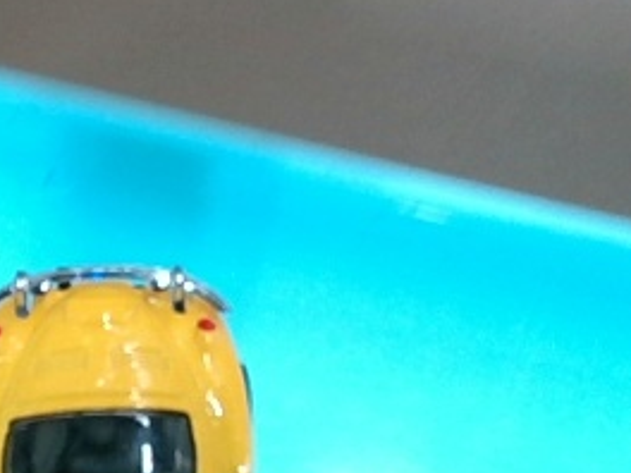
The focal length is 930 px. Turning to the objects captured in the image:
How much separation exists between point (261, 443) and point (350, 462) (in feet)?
0.105

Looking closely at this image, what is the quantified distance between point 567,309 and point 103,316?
8.96 inches

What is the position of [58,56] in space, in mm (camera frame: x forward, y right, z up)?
(316, -91, 64)

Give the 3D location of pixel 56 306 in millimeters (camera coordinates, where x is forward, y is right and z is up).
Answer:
(143, -41, -11)

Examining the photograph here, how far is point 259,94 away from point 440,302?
0.096m

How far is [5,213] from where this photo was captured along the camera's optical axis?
1.061 feet

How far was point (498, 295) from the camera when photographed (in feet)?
1.095

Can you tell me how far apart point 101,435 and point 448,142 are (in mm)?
220

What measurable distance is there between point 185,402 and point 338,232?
0.197 m

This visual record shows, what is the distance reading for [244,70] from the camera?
320mm

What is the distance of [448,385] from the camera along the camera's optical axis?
336mm

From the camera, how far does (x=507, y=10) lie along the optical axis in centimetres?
32.2

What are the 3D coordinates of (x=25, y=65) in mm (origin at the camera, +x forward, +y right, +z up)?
(316, -103, 61)

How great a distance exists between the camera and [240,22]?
0.318 metres

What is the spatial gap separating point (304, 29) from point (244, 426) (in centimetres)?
20.0

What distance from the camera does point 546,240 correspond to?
0.333 meters

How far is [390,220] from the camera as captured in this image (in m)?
0.330

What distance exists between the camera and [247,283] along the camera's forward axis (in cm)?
32.9
